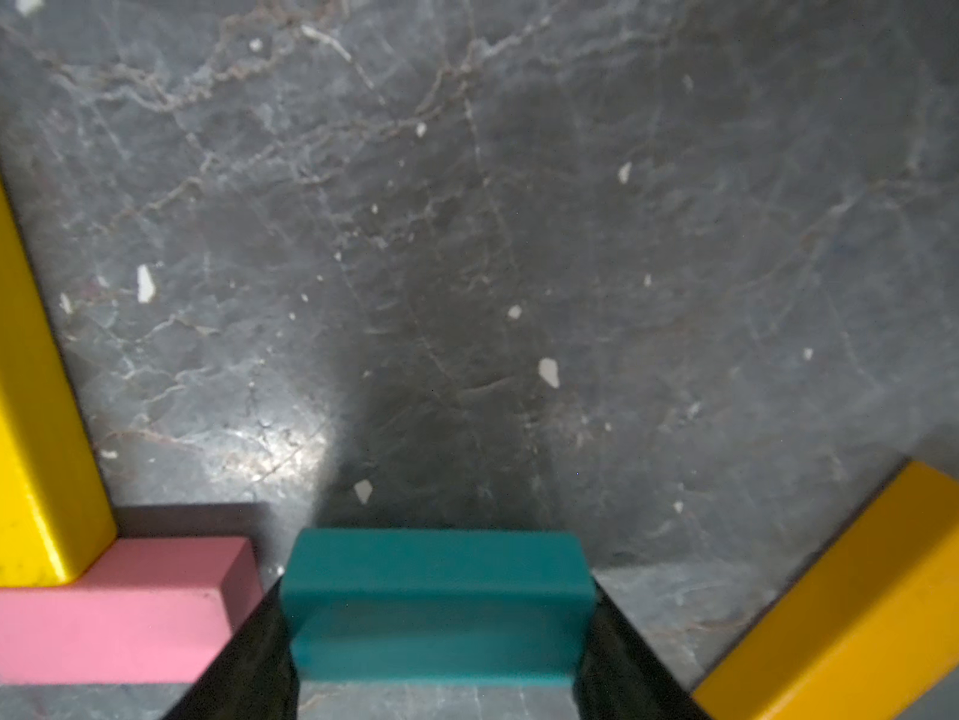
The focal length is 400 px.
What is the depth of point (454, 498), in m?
0.10
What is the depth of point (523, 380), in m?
0.09
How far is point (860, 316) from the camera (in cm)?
8.3
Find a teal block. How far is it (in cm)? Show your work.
Location: (438, 560)
Edges: (281, 604), (592, 609)
Size in the image = sqrt((592 - 281)^2 + (609 - 604)^2) = 311 px
Real size ≈ 6.2 cm
Depth = focal length * real size / size in the image = 400 * 6.2 / 311 = 8.0 cm
